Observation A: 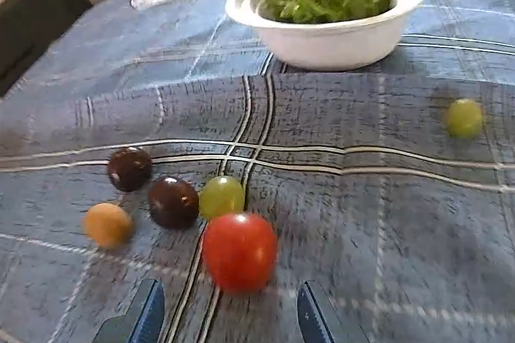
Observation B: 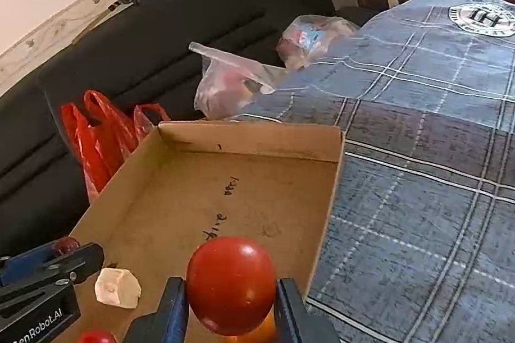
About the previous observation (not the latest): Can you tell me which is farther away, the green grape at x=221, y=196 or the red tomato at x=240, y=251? The green grape
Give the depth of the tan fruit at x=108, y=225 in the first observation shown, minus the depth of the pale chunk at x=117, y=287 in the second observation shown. -0.058 m
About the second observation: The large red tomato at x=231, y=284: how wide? Roughly 0.030 m
